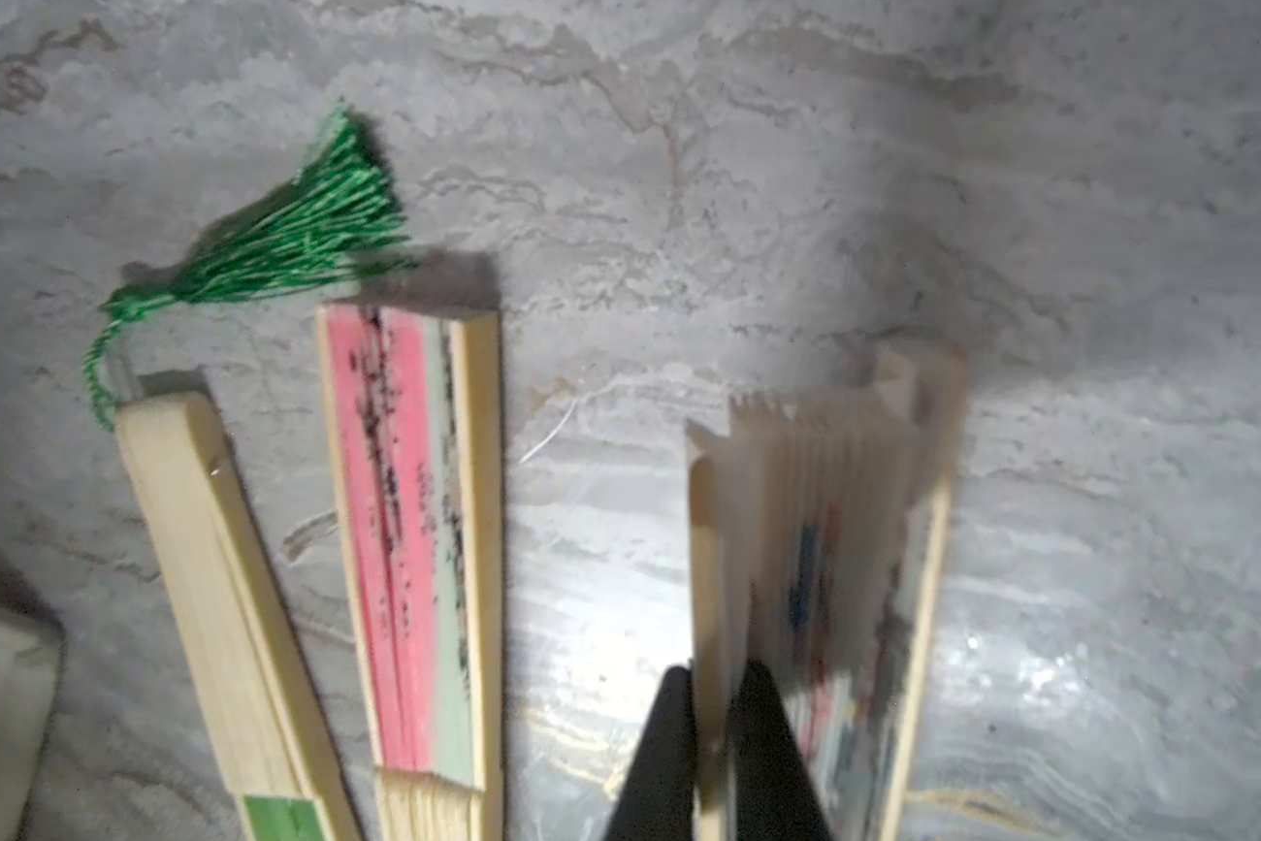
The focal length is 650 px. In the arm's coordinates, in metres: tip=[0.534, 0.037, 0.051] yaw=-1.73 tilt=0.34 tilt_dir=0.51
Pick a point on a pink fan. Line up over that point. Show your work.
Pink fan: pixel (411, 552)
Spot straight below the gripper: (769, 580)
Gap right in the picture ≈ -0.078 m
Gap up in the picture ≈ -0.002 m
Picture right, in the arm's axes = (cos(yaw), sin(yaw)) = (cos(-1.73), sin(-1.73)) = (-0.159, -0.987)
Picture up, in the arm's axes = (-sin(yaw), cos(yaw)) = (0.987, -0.159)
Move = gap right × picture right + gap up × picture up = -0.078 × (-0.159, -0.987) + (-0.002) × (0.987, -0.159) = (0.010, 0.077) m
Target = tip + move = (0.534, 0.037) + (0.010, 0.077) = (0.544, 0.114) m
Distance to move = √(0.010² + 0.077²) = 0.078 m
Already lined up (within 0.02 m)? 0.078 ≥ 0.02, so no
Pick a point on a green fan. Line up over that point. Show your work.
Green fan: pixel (221, 571)
Spot straight below the gripper: (769, 580)
Gap right in the picture ≈ -0.138 m
Gap up in the picture ≈ -0.017 m
Picture right, in the arm's axes = (cos(yaw), sin(yaw)) = (cos(-1.73), sin(-1.73)) = (-0.159, -0.987)
Picture up, in the arm's axes = (-sin(yaw), cos(yaw)) = (0.987, -0.159)
Move = gap right × picture right + gap up × picture up = -0.138 × (-0.159, -0.987) + (-0.017) × (0.987, -0.159) = (0.005, 0.139) m
Target = tip + move = (0.534, 0.037) + (0.005, 0.139) = (0.539, 0.176) m
Distance to move = √(0.005² + 0.139²) = 0.139 m
Already lined up (within 0.02 m)? 0.139 ≥ 0.02, so no
